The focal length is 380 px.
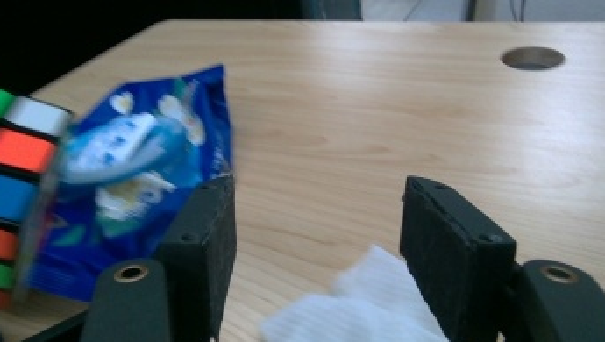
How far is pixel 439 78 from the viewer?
0.35 m

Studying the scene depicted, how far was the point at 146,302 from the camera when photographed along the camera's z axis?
0.06 m

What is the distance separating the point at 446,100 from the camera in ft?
1.06

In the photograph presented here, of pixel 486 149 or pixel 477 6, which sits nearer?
pixel 486 149

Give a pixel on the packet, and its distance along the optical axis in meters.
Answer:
[137,183], 0.238 meters

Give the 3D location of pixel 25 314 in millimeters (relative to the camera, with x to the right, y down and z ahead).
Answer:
(-167, 87, 219)

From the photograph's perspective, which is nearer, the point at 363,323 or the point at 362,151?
the point at 363,323

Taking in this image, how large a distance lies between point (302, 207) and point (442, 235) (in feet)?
0.58

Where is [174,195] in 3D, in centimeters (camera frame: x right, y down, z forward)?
(-8.1, 1.6, 23.8)

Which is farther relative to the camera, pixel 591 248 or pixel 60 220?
pixel 60 220

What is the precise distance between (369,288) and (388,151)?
4.66 inches

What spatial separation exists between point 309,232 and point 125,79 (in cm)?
36.5

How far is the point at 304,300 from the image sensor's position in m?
0.20

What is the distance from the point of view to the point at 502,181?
0.24 m

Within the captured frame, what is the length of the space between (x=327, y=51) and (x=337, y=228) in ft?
0.87

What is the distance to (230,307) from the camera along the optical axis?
203mm

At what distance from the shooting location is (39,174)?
0.12m

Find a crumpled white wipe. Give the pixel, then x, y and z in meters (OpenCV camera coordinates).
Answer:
(363, 335), at (0.029, 0.078, 0.178)

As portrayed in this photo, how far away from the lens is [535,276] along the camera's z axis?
0.211 ft
